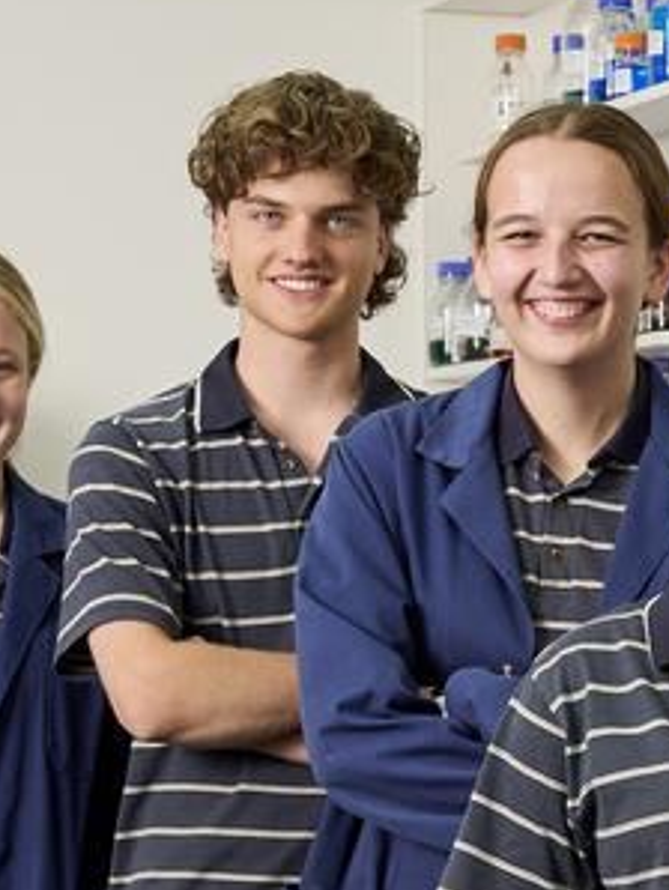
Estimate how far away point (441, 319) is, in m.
4.266
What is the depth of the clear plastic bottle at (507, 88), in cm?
422.7
